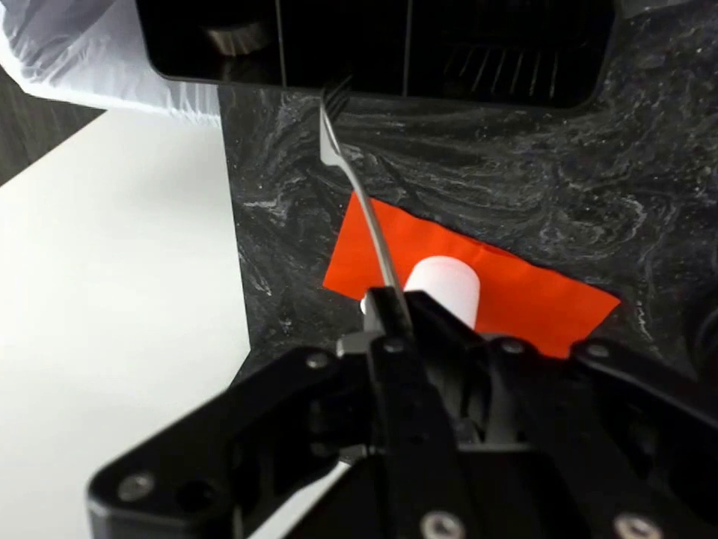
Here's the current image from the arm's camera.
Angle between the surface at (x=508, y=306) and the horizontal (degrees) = 1°
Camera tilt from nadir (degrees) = 44°
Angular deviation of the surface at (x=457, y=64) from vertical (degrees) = 4°
